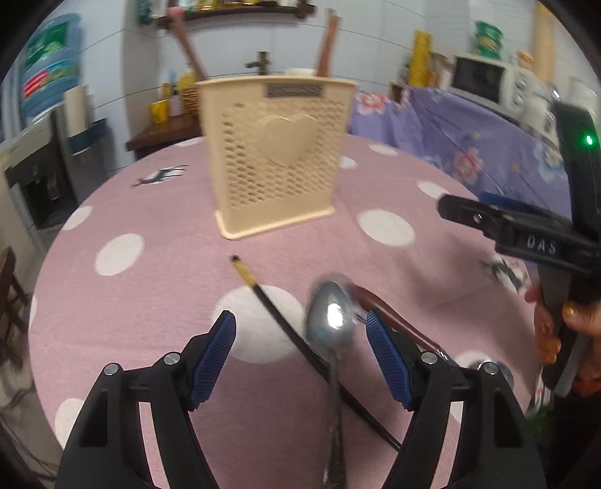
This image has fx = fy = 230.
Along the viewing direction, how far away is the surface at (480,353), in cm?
14.3
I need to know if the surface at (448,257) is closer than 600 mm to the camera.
Yes
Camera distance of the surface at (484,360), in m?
0.137
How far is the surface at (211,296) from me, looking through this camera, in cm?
18.0
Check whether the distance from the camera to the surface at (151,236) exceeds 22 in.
No
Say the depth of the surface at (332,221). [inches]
10.4
